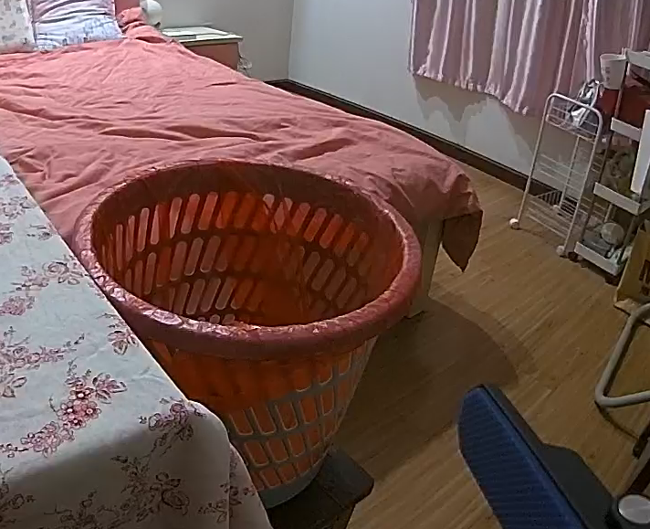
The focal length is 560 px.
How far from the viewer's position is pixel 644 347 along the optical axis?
1.576 meters

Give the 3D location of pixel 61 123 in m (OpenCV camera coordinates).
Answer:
(-0.669, -0.362, 1.303)

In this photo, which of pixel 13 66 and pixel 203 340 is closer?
pixel 203 340

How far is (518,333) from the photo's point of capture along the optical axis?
1584 millimetres

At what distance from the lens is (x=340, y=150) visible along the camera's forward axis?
1314 millimetres

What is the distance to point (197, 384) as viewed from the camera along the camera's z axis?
360 mm

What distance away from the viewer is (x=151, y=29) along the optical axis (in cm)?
232.0

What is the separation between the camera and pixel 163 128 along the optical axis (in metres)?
1.339

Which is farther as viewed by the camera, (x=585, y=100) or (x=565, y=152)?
(x=565, y=152)

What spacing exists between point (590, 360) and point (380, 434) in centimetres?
72.5

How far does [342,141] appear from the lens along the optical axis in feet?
4.460

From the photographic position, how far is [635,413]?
1322 mm

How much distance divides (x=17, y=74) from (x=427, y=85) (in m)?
1.966

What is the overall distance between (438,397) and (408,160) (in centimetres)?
56.9

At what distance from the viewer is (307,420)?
1.364ft

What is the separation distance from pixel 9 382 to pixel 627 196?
2.024m

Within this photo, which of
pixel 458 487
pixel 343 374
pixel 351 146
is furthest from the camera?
pixel 351 146

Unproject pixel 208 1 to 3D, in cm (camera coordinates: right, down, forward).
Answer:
(-60.9, -145.9, 283.9)

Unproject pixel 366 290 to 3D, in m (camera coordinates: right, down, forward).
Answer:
(0.039, 0.024, 0.521)

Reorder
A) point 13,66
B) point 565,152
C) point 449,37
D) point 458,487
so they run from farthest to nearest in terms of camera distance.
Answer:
point 449,37
point 565,152
point 13,66
point 458,487

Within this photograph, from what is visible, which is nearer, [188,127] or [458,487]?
[458,487]

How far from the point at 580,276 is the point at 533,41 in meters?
1.002

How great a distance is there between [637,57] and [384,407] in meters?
1.435
